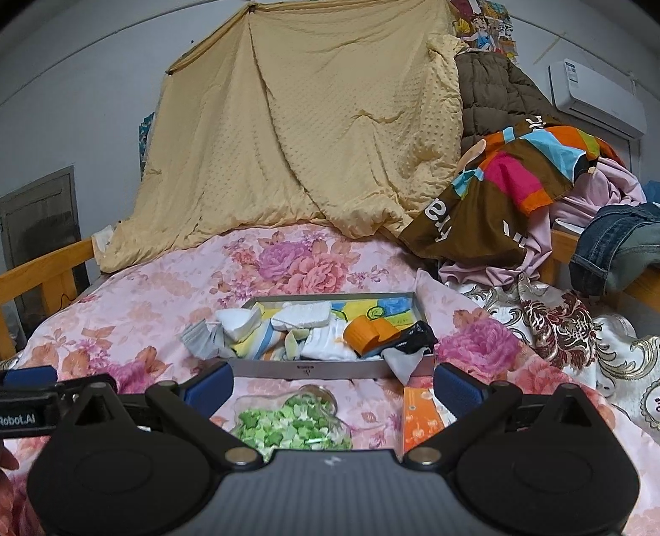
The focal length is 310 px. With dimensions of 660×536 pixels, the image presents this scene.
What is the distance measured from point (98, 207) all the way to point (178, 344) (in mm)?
1275

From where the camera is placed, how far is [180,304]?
0.594m

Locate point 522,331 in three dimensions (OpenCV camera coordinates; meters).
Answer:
(0.289, 0.091, 0.401)

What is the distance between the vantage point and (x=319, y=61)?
40.83 inches

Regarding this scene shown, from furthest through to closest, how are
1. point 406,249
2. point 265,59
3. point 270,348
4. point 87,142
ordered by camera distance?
point 87,142 → point 265,59 → point 406,249 → point 270,348

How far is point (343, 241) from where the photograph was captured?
2.669 ft

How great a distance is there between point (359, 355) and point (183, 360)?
285mm

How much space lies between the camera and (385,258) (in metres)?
0.775

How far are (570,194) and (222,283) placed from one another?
787 mm

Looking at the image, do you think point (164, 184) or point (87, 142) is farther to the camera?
point (87, 142)

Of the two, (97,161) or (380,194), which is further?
(97,161)

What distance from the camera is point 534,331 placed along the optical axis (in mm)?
365

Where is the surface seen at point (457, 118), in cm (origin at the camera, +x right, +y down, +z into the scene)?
(34.7, -41.8, 74.4)

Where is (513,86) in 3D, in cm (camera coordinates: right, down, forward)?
(59.7, -61.3, 77.4)

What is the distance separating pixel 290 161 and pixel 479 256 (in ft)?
2.139

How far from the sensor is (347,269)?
2.473 feet

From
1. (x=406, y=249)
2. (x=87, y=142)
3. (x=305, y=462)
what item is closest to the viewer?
(x=305, y=462)

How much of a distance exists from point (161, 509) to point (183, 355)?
49.3cm

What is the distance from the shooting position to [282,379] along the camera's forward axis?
43.0 cm

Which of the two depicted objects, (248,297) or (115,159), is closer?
(248,297)

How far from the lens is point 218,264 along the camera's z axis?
74.5 centimetres

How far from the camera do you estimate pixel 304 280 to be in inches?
29.06

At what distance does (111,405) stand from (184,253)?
0.796 m
